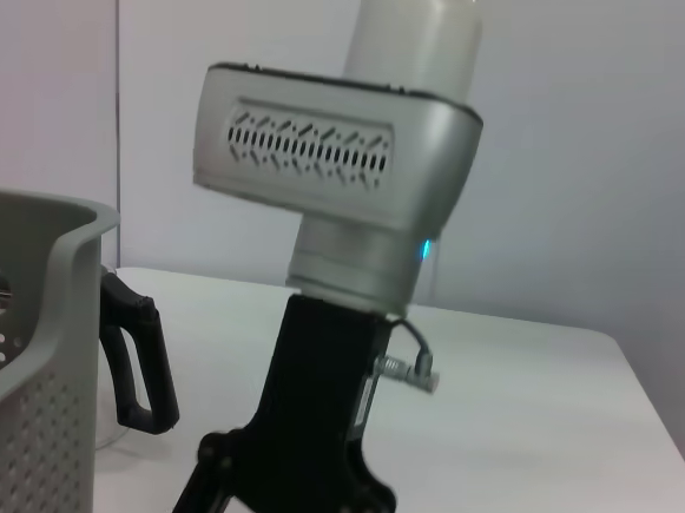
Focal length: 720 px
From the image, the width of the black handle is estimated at 40mm.
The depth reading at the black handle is 450mm.
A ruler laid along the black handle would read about 103mm.
